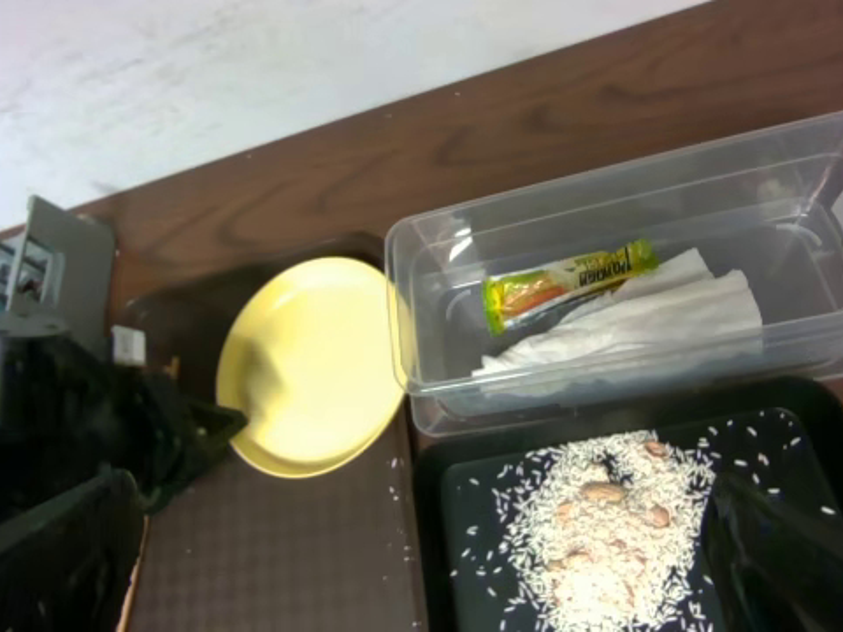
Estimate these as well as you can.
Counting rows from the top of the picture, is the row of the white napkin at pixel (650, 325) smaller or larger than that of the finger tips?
smaller
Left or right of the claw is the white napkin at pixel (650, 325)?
right
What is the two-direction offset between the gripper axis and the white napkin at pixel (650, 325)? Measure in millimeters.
165 millimetres right; 103 millimetres down
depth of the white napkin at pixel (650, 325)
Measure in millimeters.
401 millimetres
